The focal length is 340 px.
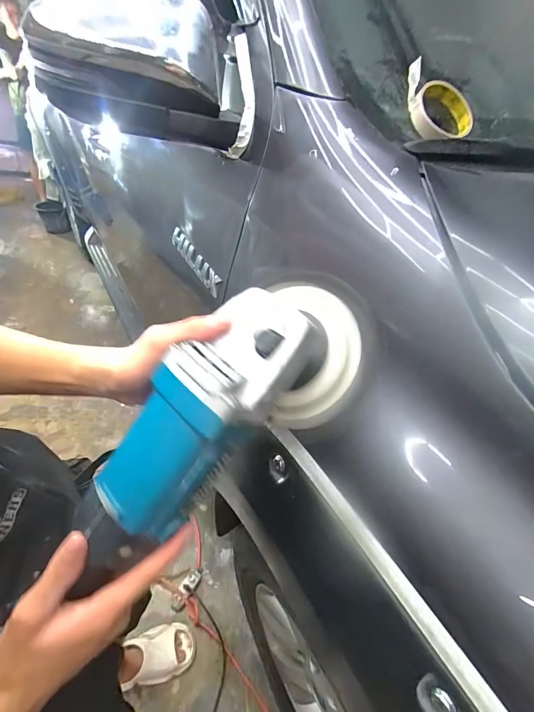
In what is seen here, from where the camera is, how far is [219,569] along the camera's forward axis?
1123mm

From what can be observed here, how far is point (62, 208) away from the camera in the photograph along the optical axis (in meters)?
2.317

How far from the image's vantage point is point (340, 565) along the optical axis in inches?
13.18

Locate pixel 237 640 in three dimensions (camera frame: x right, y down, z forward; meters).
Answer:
(-0.086, 0.816, 0.979)

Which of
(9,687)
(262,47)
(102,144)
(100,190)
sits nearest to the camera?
(9,687)

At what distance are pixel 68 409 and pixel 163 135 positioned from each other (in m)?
1.317

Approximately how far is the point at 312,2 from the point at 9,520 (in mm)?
759

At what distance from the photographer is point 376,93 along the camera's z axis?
1.464 ft

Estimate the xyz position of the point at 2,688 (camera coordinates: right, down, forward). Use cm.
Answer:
(-18.5, 23.3, 23.9)

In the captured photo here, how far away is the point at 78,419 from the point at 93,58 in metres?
1.342

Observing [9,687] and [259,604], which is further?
[259,604]

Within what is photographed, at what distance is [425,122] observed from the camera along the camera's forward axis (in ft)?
1.482

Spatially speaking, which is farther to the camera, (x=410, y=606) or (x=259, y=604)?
(x=259, y=604)

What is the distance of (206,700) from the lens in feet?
2.930

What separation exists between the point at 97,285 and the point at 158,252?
20.03 inches

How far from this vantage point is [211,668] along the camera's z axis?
0.938m

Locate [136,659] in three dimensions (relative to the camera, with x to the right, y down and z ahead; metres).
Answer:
(-0.340, 0.790, 0.886)

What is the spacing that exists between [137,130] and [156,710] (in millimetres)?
1300

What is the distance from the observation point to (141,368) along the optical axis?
277mm

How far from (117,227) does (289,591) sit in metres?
1.924

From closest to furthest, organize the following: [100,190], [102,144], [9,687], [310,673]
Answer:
[9,687], [310,673], [102,144], [100,190]

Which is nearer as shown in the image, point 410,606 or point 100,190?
point 410,606

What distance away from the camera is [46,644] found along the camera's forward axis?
24.3 cm
